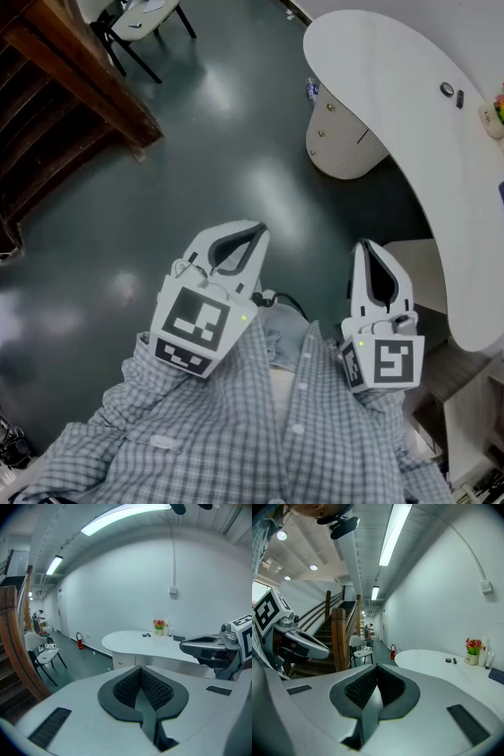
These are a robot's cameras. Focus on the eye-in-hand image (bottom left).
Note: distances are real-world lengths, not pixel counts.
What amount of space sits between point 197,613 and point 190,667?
631 mm

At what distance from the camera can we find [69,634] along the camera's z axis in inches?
99.24

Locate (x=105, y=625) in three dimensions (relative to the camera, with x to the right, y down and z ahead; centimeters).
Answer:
(-38.8, -7.8, 141.0)

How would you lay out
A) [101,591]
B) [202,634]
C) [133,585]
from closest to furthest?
[202,634], [133,585], [101,591]

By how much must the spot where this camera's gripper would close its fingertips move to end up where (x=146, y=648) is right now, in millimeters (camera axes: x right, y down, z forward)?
(142, 100, 487)

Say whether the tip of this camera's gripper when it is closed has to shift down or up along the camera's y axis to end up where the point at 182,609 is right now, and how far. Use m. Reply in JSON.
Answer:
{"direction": "up", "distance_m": 0.308}

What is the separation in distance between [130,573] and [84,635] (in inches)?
71.32

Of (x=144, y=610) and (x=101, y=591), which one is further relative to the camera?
(x=101, y=591)

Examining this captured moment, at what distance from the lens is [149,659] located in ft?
3.62

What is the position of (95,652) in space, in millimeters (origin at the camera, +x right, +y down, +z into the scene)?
(-777, 564, 1831)

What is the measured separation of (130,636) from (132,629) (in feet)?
0.95

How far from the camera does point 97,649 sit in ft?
5.78

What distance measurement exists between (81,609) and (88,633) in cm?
62.8

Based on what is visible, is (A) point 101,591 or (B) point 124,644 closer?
(B) point 124,644

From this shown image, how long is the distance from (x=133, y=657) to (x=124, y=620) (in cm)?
66.3

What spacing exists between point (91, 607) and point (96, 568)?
807mm

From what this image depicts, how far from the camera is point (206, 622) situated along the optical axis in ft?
1.91

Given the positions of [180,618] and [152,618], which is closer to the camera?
[180,618]

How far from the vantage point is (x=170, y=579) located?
27.42 inches

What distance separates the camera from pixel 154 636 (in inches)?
32.57

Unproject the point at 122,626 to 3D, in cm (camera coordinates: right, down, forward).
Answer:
(-6.1, -6.0, 121.4)

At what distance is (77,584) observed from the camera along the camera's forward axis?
65.30 inches

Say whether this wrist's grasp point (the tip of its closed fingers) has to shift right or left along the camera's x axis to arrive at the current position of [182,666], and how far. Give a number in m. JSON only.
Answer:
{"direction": "right", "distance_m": 0.507}

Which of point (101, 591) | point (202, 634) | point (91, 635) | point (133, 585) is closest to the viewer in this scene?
point (202, 634)

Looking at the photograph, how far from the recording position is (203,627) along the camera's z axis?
0.61m

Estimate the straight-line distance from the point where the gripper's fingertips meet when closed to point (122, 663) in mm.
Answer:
612

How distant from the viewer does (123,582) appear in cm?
102.0
